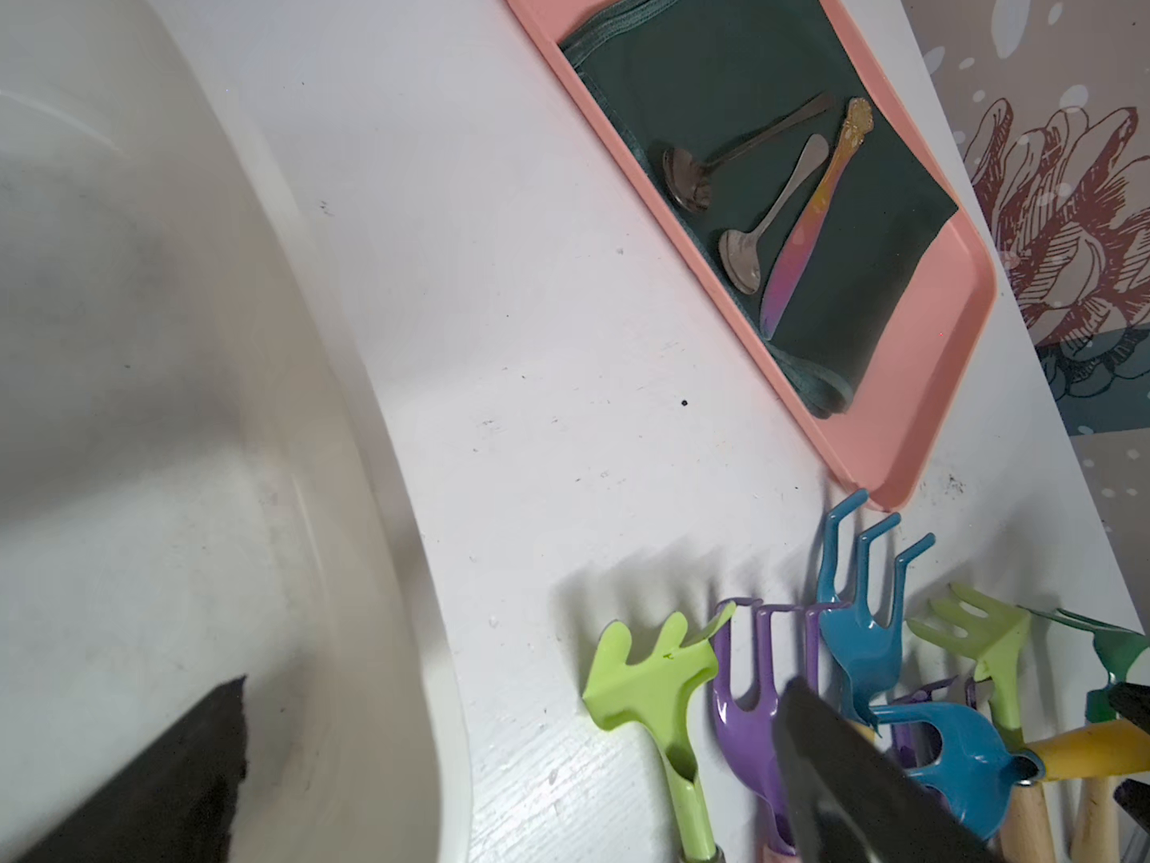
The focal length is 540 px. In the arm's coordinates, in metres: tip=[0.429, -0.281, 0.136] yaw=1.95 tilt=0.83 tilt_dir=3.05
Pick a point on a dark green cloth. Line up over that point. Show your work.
Dark green cloth: at (709, 51)
Spot straight below the gripper: (442, 663)
Gap right in the image ≈ 0.184 m
Gap up in the image ≈ 0.300 m
Image right, in the arm's axes = (cos(yaw), sin(yaw)) = (cos(1.95), sin(1.95)) = (-0.370, 0.929)
Image up, in the arm's axes = (-sin(yaw), cos(yaw)) = (-0.929, -0.370)
Move = gap right × image right + gap up × image up = 0.184 × (-0.370, 0.929) + 0.300 × (-0.929, -0.370) = (-0.347, 0.060) m
New position = tip + move = (0.429, -0.281) + (-0.347, 0.060) = (0.082, -0.221) m
Distance to move = √((-0.347)² + 0.060²) = 0.352 m
Lined up already (within 0.02 m)? 0.352 ≥ 0.02, so no
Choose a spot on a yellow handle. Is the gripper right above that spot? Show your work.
Yellow handle: at (1115, 747)
Spot straight below the gripper: (442, 663)
Gap right in the image ≈ 0.395 m
Gap up in the image ≈ -0.078 m
Image right, in the arm's axes = (cos(yaw), sin(yaw)) = (cos(1.95), sin(1.95)) = (-0.370, 0.929)
Image up, in the arm's axes = (-sin(yaw), cos(yaw)) = (-0.929, -0.370)
Move = gap right × image right + gap up × image up = 0.395 × (-0.370, 0.929) + (-0.078) × (-0.929, -0.370) = (-0.074, 0.396) m
New position = tip + move = (0.429, -0.281) + (-0.074, 0.396) = (0.355, 0.115) m
Distance to move = √((-0.074)² + 0.396²) = 0.403 m
Lined up (within 0.02 m)? 0.403 ≥ 0.02, so no
